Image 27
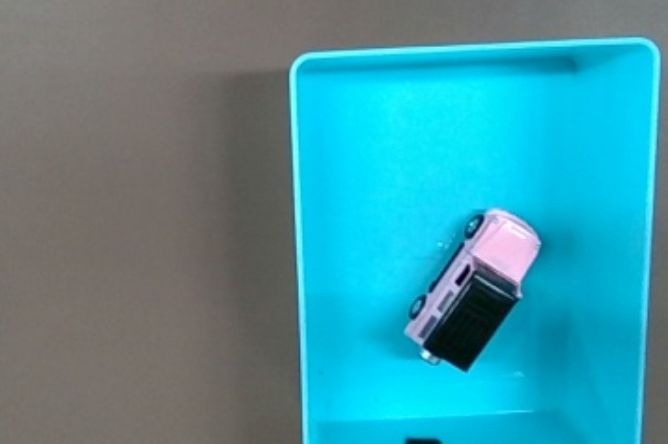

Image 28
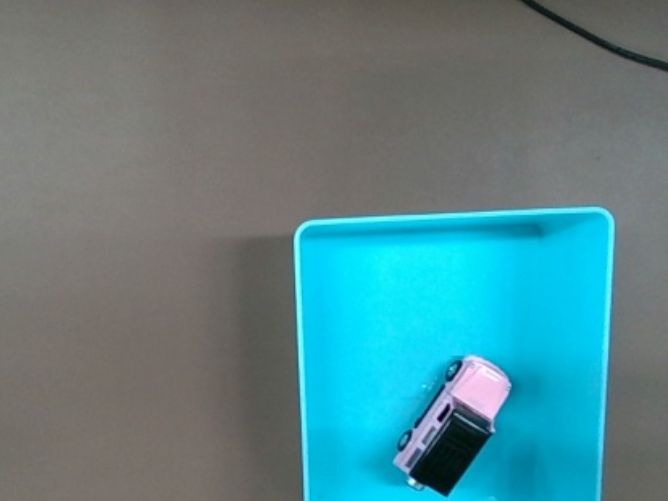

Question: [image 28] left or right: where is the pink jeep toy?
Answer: right

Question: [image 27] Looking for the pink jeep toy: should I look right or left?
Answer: right

